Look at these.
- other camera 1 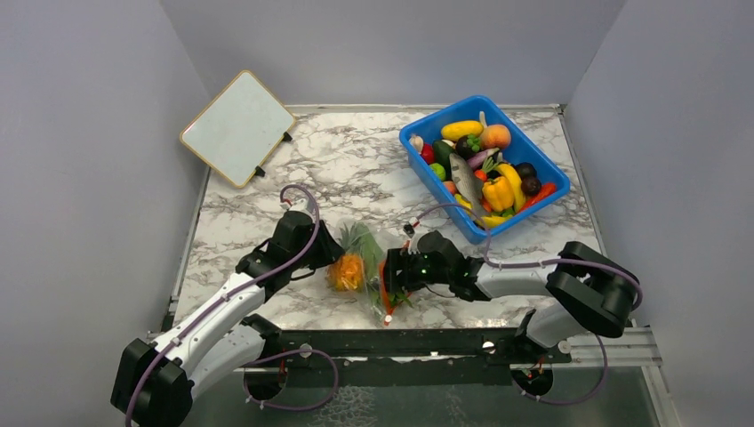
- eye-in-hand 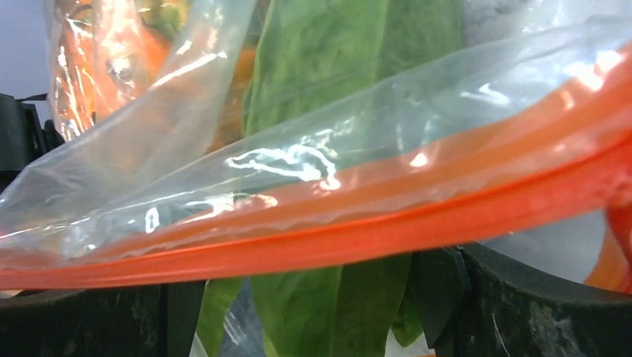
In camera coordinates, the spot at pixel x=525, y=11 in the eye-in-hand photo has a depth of 112 mm.
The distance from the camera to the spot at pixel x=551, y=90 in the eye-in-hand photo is 109 mm.
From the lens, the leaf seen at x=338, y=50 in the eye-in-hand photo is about 122 mm away.
